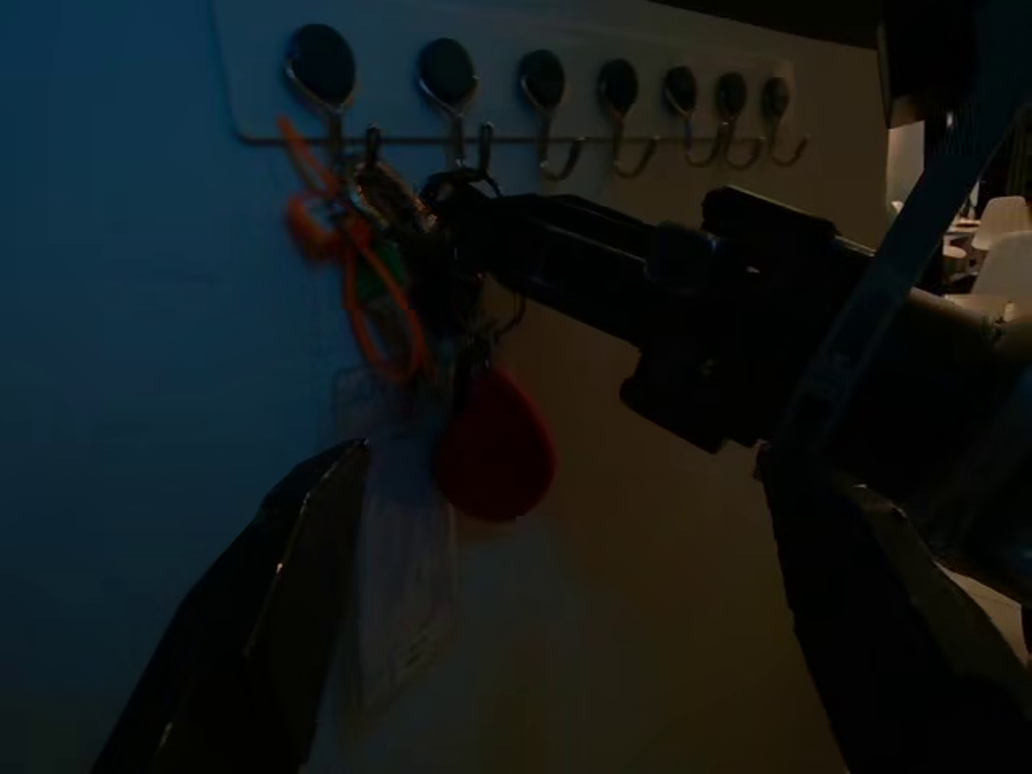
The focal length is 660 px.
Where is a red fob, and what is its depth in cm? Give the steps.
Location: (492, 444)
Edges: (462, 512), (532, 401)
Size in the image = √((532 − 462)² + (512 − 401)²) = 131 px
True size ≈ 4.0 cm
Depth = focal length × true size ÷ size in the image = 660 × 4.0 ÷ 131 = 20.2 cm
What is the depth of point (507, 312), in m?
0.202
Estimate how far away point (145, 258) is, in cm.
13.6
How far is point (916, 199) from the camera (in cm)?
10.4
